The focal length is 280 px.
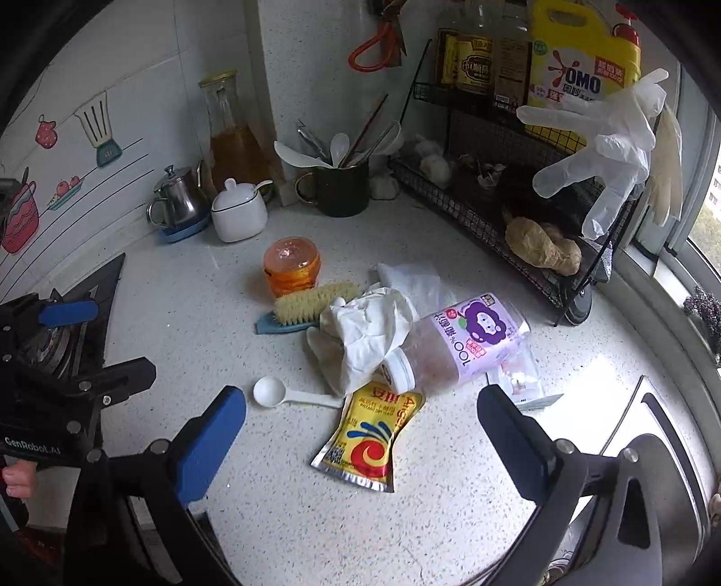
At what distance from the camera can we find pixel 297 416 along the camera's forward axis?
0.208 meters

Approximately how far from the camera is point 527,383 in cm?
21.4

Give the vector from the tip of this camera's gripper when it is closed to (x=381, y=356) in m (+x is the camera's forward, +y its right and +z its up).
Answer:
(0.068, 0.012, 0.001)

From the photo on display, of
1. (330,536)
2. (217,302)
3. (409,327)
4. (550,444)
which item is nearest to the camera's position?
(550,444)

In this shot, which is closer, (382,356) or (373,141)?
(382,356)

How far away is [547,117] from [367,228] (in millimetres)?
270

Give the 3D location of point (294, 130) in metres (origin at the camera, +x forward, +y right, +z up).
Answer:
(0.339, -0.102, 0.262)

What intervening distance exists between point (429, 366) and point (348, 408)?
7.2 centimetres

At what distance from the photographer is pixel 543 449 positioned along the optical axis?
6.1cm

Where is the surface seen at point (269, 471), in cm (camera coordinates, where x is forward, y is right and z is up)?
(17.7, -7.2, -12.6)

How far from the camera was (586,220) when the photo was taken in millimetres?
155

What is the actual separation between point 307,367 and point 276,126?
0.337m

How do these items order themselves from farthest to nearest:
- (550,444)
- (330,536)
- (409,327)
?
(409,327), (330,536), (550,444)

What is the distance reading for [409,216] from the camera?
1.276 feet

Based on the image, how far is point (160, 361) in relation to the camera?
9.43 inches

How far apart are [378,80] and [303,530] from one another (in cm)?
53.4

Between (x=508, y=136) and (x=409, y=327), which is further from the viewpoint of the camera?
(x=508, y=136)

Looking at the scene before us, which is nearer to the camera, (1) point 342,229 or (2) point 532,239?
(2) point 532,239

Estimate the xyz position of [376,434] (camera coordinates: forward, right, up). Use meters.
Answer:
(0.189, 0.010, -0.093)

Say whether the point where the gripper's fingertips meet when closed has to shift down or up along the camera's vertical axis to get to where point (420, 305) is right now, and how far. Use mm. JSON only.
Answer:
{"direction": "up", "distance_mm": 38}

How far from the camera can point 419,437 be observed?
19.4cm

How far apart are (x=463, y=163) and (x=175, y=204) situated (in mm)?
450

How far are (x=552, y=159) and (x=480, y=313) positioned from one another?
0.273 meters

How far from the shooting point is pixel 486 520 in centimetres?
14.4

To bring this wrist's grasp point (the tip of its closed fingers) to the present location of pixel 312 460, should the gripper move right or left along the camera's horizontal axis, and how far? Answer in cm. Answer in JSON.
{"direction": "left", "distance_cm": 3.9}

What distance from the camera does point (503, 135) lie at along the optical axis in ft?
1.051

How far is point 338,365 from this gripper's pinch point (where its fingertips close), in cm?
9.3
